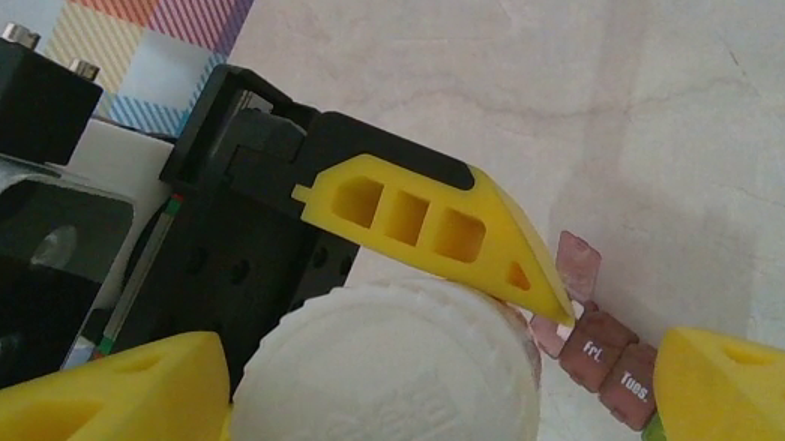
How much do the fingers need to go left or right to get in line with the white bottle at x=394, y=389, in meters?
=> left: 0.006
